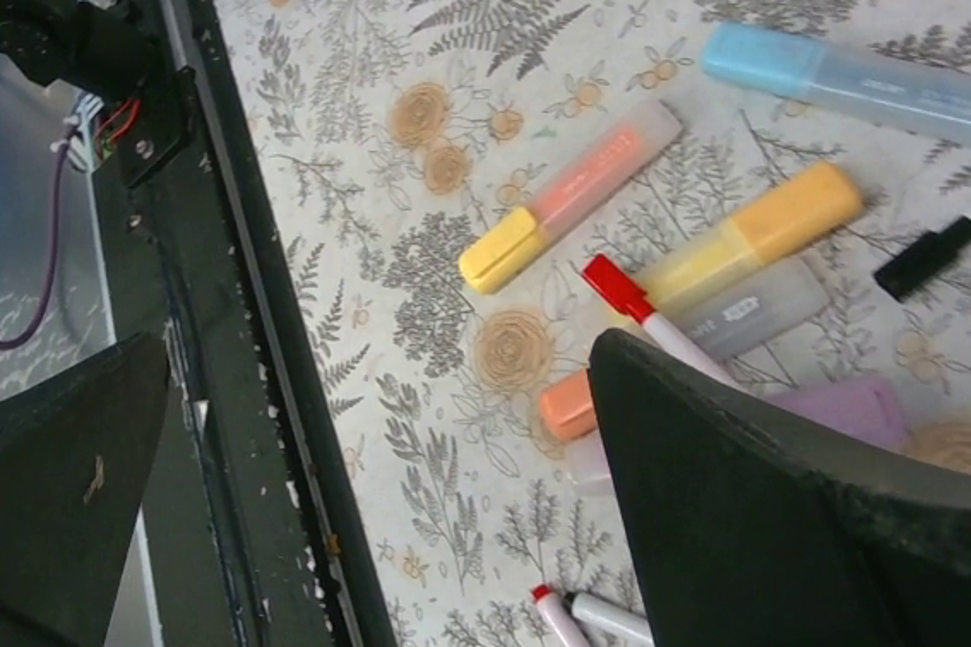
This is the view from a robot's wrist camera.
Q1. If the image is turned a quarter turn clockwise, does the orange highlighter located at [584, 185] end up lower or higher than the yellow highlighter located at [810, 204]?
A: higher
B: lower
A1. A: higher

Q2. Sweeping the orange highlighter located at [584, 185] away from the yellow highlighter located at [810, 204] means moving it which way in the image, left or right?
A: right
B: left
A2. B: left

